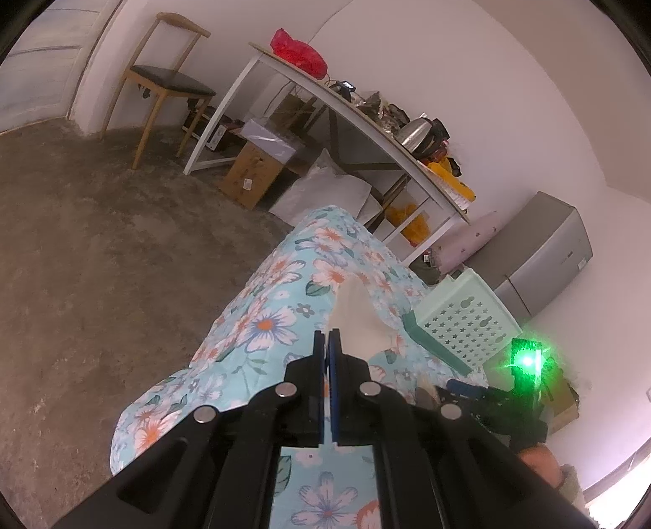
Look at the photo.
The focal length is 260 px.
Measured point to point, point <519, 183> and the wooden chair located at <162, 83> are 268.5cm apart.
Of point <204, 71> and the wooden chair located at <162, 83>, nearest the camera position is the wooden chair located at <162, 83>.
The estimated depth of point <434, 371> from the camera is 32.3cm.
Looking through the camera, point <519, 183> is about 181.1cm away.
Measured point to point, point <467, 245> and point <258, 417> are 236.7cm apart.
